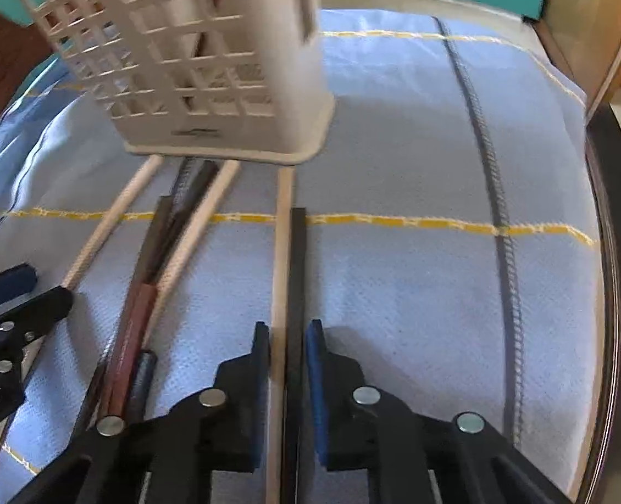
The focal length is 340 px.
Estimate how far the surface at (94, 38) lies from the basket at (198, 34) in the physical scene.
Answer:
0.055m
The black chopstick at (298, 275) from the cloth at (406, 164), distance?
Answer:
0.077m
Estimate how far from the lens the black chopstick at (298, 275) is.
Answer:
0.141m
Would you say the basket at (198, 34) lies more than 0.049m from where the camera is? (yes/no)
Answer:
Yes
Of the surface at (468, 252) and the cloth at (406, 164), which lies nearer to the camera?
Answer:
The surface at (468, 252)
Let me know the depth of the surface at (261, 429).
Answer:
0.075m
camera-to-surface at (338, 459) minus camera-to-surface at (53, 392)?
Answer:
-0.061m
